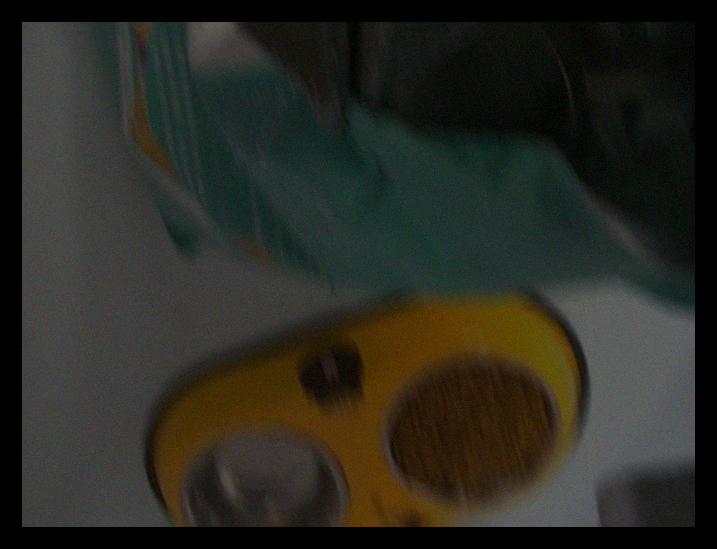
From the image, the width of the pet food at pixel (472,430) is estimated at 132 mm.
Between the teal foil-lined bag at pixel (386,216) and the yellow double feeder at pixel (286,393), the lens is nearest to the teal foil-lined bag.
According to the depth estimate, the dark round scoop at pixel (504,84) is 206 mm from the camera.
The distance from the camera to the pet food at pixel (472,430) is 490 mm.
